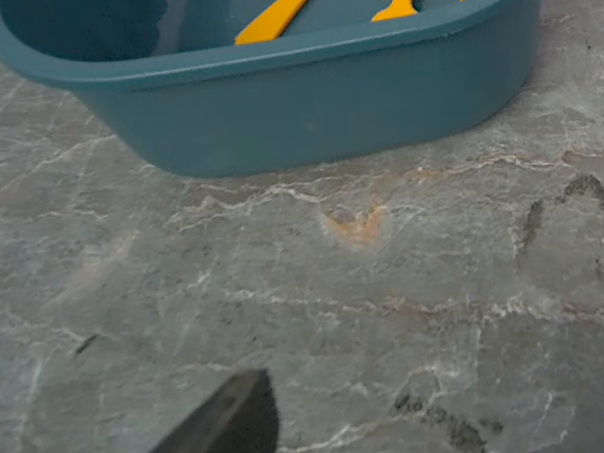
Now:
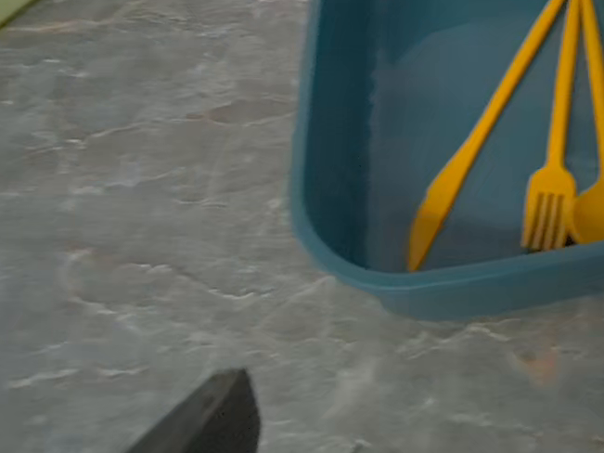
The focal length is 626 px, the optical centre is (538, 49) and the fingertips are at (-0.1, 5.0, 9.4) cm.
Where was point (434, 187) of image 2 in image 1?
[248, 32]
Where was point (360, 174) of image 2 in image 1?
[147, 21]
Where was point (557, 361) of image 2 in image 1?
[382, 222]
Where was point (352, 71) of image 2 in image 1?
out of view
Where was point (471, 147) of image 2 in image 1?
out of view
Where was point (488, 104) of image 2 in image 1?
out of view
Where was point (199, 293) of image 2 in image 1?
out of view
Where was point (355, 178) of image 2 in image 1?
[138, 23]
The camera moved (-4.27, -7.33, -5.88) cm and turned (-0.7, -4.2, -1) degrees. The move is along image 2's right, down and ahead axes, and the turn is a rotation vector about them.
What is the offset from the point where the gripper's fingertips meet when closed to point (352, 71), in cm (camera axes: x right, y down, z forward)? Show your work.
Same point in image 1: out of view, so can't triangulate
Estimated depth ≈ 33.4 cm
Right of the camera = (x − centre x) × depth ÷ focal length = (352 − 538) × 33.4 ÷ 626 = -9.9 cm
Down from the camera = (y − centre y) × depth ÷ focal length = (71 − 49) × 33.4 ÷ 626 = 1.2 cm
Offset = (right, down, depth) − fingertips = (-9.9, 1.2, 33.4) − (-0.1, 5.0, 9.4) = (-9.8, -3.8, 24.0) cm
Between the fingers? no
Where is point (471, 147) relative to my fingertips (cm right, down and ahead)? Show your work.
Same point in image 1: out of view, so can't triangulate
Estimated depth ≈ 32.0 cm
Right of the camera ≈ -3.4 cm
Down from the camera ≈ 4.7 cm
Offset = (right, down, depth) − fingertips = (-3.4, 4.7, 32.0) − (-0.1, 5.0, 9.4) = (-3.3, -0.3, 22.6) cm
Between the fingers? no
